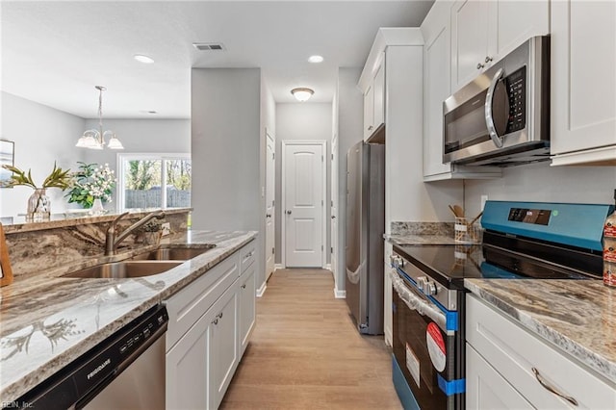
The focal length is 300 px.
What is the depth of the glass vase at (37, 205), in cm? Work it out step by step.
Edge pixels: (39, 188), (39, 221)
True size ≈ 15.6 cm
Apparent size = 221 - 188 = 33 px
Distance = focal length * true size / apparent size = 300 * 15.6 / 33 = 141.8 cm
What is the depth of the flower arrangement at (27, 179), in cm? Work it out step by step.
Edge pixels: (9, 176), (72, 176)
True size ≈ 29.1 cm
Apparent size = 72 - 9 = 63 px
Distance = focal length * true size / apparent size = 300 * 29.1 / 63 = 138.6 cm
